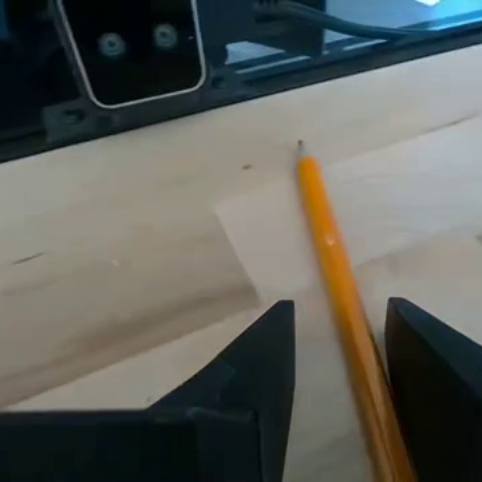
Does pointing the jaws straight at the pencil seen at (386,446) require an upward or a downward shift in the gripper camera image?
a: down
b: up

a: down

